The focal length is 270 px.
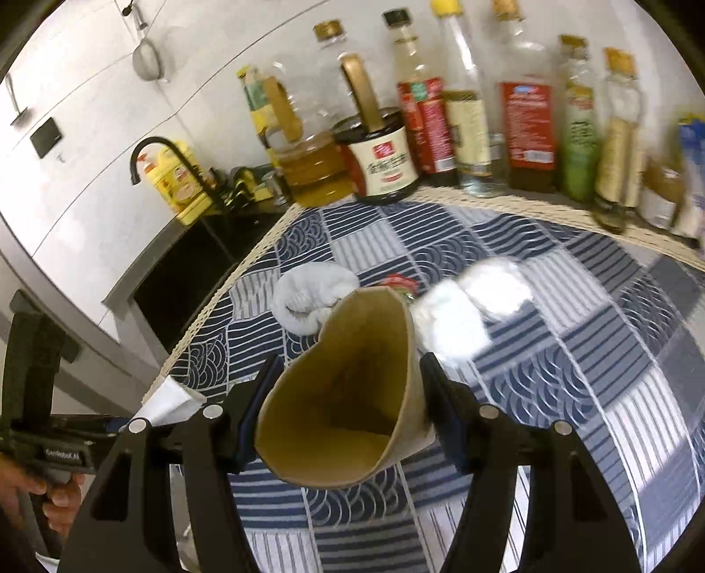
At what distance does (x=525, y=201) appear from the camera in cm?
26.8

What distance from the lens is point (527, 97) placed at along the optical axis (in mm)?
190

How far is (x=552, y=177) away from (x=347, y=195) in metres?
0.299

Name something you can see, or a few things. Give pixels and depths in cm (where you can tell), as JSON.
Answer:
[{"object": "tissue", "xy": [308, 295], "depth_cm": 23.1}, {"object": "jar", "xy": [383, 158], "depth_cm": 30.4}, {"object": "squashed brown paper cup", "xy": [352, 388]}, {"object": "white bag", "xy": [170, 399], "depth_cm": 14.6}, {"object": "black faucet", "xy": [191, 168], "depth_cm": 55.6}]

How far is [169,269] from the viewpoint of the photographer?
62.5 cm

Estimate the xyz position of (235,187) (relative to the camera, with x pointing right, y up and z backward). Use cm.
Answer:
(-26.4, 22.6, -54.9)

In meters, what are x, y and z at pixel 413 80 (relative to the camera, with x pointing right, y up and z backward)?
(0.070, 0.235, -0.241)

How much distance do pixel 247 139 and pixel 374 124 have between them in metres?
0.419

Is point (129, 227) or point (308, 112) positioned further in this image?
point (129, 227)

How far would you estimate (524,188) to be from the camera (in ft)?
0.911

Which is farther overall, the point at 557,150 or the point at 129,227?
the point at 129,227

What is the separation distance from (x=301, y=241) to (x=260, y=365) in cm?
18.1

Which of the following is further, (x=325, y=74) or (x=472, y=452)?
(x=325, y=74)

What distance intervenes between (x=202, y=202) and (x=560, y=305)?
816 mm

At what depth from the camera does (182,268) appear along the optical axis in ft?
2.158

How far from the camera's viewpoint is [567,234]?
217 millimetres

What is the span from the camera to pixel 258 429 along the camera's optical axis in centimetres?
7.5

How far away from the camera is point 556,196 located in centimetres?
25.5
